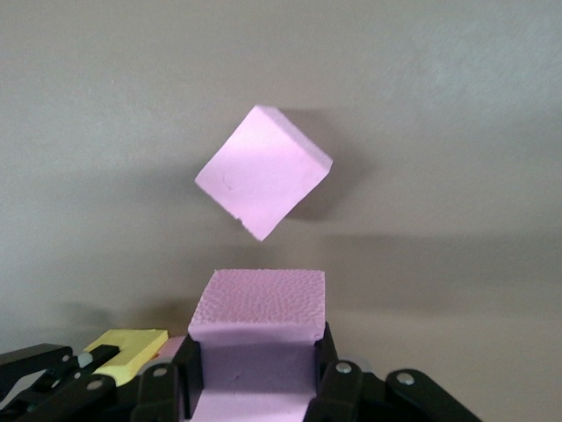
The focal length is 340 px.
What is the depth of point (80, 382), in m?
0.105
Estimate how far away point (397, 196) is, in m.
0.253
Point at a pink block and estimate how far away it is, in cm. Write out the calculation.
Position in the image: (268, 166)
Opposite edges: (229, 139), (297, 202)
Apparent span = √((297 - 229)² + (202 - 139)²) = 93 px
Actual span ≈ 5.7 cm
Depth = focal length · actual span / apparent span = 340 · 5.7 / 93 = 20.8 cm
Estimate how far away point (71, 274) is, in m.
0.324
